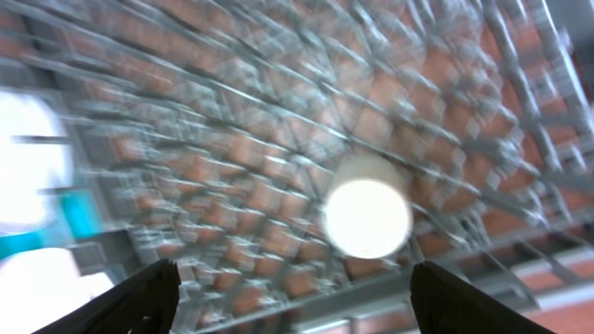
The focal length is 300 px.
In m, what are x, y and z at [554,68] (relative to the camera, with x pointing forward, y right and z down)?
(0.260, 0.226, -0.085)

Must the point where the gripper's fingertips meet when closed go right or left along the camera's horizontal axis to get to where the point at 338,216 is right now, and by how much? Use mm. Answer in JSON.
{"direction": "right", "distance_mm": 31}

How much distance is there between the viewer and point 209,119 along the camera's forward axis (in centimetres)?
32.6

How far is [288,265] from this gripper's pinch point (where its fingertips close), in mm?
244

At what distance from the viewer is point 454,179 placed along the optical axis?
28.6cm

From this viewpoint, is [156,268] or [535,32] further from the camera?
[535,32]

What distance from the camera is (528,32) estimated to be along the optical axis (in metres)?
0.262

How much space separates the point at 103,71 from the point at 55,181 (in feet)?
0.510

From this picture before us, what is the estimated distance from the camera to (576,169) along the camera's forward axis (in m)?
0.264

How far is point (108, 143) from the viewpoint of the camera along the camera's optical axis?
343mm

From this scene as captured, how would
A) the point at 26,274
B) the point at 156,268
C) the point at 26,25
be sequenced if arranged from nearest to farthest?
1. the point at 156,268
2. the point at 26,25
3. the point at 26,274

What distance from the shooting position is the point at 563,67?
257 millimetres

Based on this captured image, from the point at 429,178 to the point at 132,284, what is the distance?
27.5 cm

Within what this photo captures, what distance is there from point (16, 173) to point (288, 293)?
1.243 ft

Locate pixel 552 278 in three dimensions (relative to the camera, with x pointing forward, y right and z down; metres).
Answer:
(0.219, 0.189, 0.083)

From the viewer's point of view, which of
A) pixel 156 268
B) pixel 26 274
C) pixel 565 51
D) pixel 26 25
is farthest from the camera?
pixel 26 274

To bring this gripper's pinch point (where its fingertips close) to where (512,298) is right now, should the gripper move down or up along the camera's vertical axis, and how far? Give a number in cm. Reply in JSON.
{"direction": "down", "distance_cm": 6.2}

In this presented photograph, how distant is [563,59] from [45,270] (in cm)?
61.4

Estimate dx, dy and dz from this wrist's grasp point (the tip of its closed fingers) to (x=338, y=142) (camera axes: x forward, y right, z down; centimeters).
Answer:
(20.9, 4.4, -5.8)

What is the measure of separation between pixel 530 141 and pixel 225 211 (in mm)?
305

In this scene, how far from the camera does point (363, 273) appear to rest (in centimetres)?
31.5

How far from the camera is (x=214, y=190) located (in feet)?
1.094

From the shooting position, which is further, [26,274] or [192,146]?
[26,274]

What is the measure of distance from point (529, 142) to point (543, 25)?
0.101 meters

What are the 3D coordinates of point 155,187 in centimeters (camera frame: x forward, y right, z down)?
(34.3, -15.8, 2.5)

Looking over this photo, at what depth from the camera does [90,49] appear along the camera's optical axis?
13.29 inches

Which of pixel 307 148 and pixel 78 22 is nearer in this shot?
pixel 307 148
